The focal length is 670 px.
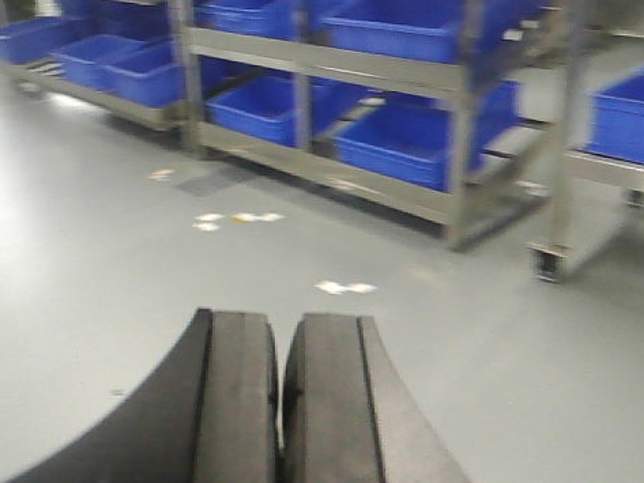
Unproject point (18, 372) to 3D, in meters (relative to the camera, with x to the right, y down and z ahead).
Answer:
(-0.706, 0.305, 1.537)

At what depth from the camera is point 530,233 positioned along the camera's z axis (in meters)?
2.149

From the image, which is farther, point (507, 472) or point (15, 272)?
point (15, 272)

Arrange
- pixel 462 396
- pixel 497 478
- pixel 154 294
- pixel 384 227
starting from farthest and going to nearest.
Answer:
pixel 384 227 → pixel 154 294 → pixel 462 396 → pixel 497 478

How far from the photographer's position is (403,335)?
1671 mm

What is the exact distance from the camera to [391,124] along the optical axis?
2.357 m

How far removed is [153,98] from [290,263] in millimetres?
1157

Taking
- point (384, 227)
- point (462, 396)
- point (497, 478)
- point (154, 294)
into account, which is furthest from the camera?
point (384, 227)

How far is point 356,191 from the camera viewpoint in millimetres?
2218

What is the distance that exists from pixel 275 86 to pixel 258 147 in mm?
353

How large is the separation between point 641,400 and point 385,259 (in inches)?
29.89

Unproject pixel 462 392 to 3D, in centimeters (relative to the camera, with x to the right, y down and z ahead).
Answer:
(29.6, 32.1, 149.2)

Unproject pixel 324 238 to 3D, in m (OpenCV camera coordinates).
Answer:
(0.008, -0.008, 2.133)

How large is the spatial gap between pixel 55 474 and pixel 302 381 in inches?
1.44

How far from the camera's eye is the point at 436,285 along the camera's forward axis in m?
1.883

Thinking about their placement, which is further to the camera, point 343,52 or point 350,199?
point 350,199

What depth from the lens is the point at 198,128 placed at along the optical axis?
2.691 metres

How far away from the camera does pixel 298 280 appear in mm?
1899

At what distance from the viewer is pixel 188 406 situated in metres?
0.090

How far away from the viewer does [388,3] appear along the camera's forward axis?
7.358 feet

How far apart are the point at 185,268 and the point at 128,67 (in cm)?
139.7

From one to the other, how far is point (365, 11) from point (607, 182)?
932 mm

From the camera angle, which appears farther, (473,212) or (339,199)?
(339,199)
